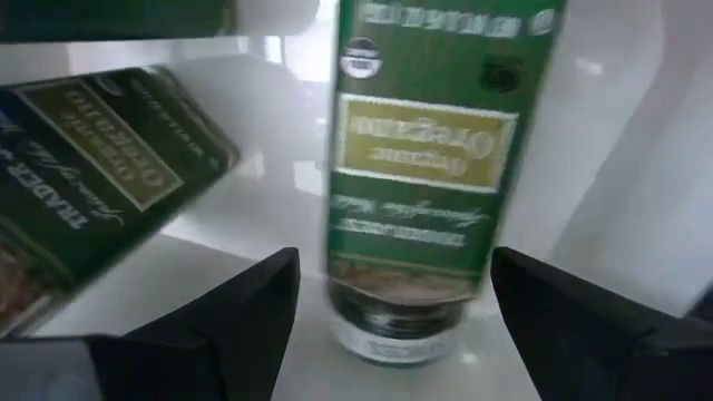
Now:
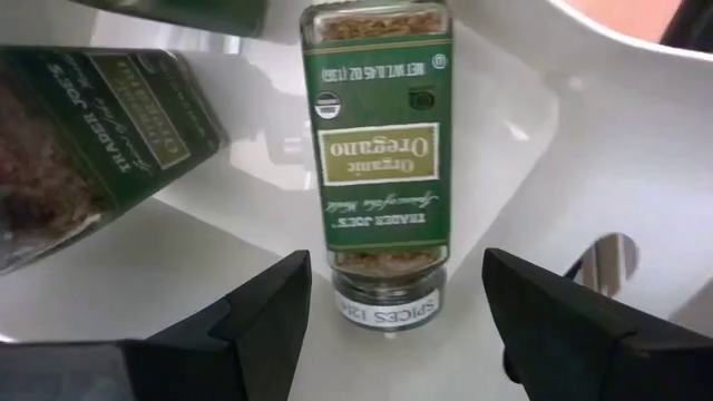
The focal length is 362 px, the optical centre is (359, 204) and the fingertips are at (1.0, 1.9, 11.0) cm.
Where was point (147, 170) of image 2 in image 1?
[116, 218]
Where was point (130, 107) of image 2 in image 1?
[86, 143]
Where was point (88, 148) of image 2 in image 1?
[14, 212]
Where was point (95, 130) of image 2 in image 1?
[27, 184]
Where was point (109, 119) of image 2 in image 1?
[51, 165]
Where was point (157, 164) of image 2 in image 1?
[133, 205]
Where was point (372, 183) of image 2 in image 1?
[403, 181]
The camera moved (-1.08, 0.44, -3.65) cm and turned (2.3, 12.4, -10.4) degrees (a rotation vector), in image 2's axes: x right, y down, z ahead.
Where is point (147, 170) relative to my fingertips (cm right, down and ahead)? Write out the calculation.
In image 1: (116, 218)
Lens distortion: small
Without the rotation = (116, 218) rotated by (-2.3, -12.4, 10.4) degrees = (-19, 176)
Parallax in x = -19 - 147 = -166 px
Pixels from centre = -19 - 359 = -378 px
Depth = (focal length * move right - pixels from centre * move ahead) / parallax = (362 * (-1.08) - (-378) * (-3.65)) / (-166) = (-390.96 - 1379.7) / (-166) = -1770.66 / (-166) = 10.7 cm
Right of the camera = (x - centre x) * depth / focal length = (147 - 359) * 10.7 / 362 = -6.3 cm
Down from the camera = (y - centre y) * depth / focal length = (170 - 204) * 10.7 / 362 = -1.0 cm
From the fingertips = (right, down, depth) - fingertips = (-6.3, -1.0, 10.7) - (1.0, 1.9, 11.0) = (-7.3, -2.9, -0.3) cm
Between the fingers? no
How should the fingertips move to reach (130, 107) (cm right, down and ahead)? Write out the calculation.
In image 1: (86, 143)
Lens distortion: small
Without the rotation = (86, 143) rotated by (-2.3, -12.4, 10.4) degrees = (-40, 80)
Parallax in x = -40 - 130 = -170 px
Pixels from centre = -40 - 359 = -399 px
Depth = (focal length * move right - pixels from centre * move ahead) / parallax = (362 * (-1.08) - (-399) * (-3.65)) / (-170) = (-390.96 - 1456.35) / (-170) = -1847.31 / (-170) = 10.9 cm
Right of the camera = (x - centre x) * depth / focal length = (130 - 359) * 10.9 / 362 = -6.9 cm
Down from the camera = (y - centre y) * depth / focal length = (107 - 204) * 10.9 / 362 = -2.9 cm
From the fingertips = (right, down, depth) - fingertips = (-6.9, -2.9, 10.9) - (1.0, 1.9, 11.0) = (-7.9, -4.8, -0.1) cm
Between the fingers? no
